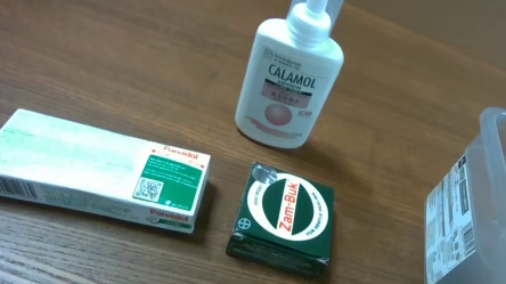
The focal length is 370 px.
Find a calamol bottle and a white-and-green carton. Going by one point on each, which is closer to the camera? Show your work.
Calamol bottle: pixel (296, 57), depth ≈ 24.3 cm
White-and-green carton: pixel (58, 162), depth ≈ 20.8 cm
Comparison: 20.8 < 24.3
Closer: white-and-green carton
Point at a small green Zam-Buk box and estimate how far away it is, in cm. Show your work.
Position in the image: (284, 225)
Edges: (239, 207), (330, 235)
Size in the image = √((330 − 239)² + (235 − 207)²) = 95 px
Real size ≈ 6.1 cm
Distance = focal length × real size ÷ size in the image = 370 × 6.1 ÷ 95 = 23.8 cm
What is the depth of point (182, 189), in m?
0.222
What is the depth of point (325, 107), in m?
0.370
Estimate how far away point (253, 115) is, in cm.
28.7
